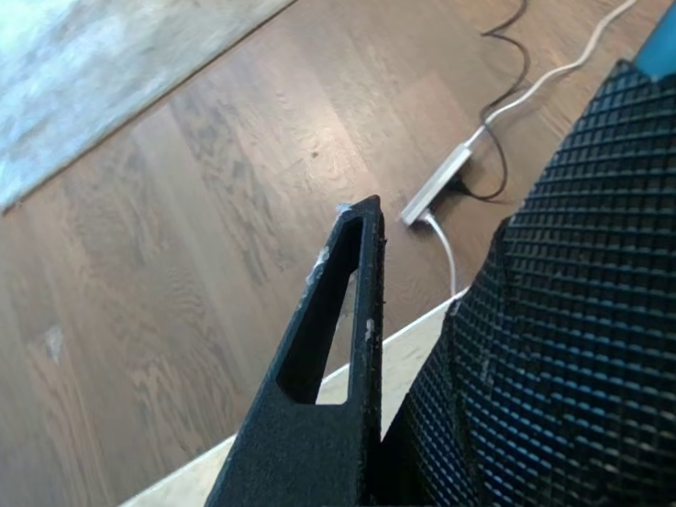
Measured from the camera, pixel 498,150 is 1.31 meters away.
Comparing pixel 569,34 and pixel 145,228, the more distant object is pixel 145,228.
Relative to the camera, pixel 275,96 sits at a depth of 1.60 meters.
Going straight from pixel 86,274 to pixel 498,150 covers 1.16 meters.
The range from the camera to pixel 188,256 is 1.59 meters.
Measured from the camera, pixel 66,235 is 1.77 meters away.
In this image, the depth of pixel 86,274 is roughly 1.70 meters.
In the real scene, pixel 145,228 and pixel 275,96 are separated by 0.50 meters, point to point.
